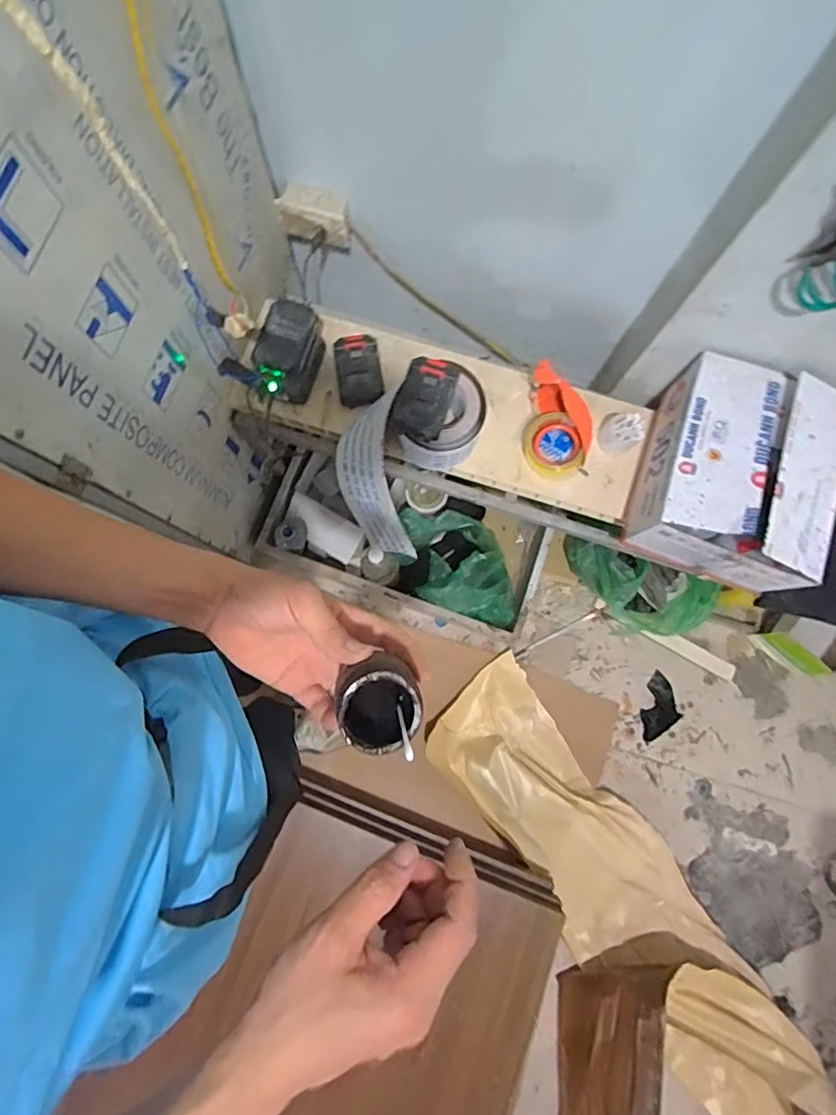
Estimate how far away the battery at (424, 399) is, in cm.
83.2
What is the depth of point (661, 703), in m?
1.360
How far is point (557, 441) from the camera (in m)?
0.888
